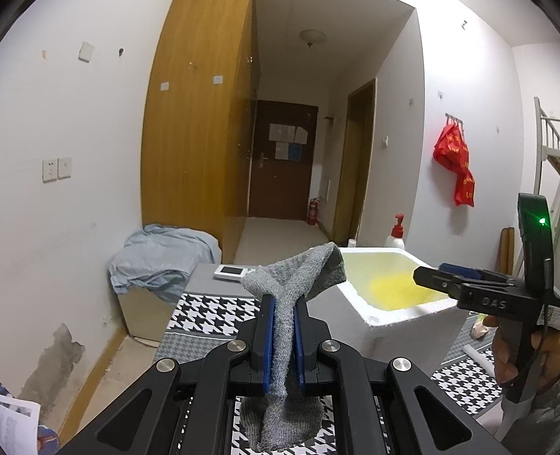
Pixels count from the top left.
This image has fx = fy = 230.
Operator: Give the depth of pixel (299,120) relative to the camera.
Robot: 3.66 m
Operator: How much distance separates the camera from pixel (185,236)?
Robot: 1.34 m
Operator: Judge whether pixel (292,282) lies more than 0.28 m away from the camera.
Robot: No
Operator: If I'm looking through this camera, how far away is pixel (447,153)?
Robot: 1.19 m
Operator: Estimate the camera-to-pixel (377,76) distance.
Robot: 1.84 m
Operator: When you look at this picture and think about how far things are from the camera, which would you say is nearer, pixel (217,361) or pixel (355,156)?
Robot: Pixel (217,361)
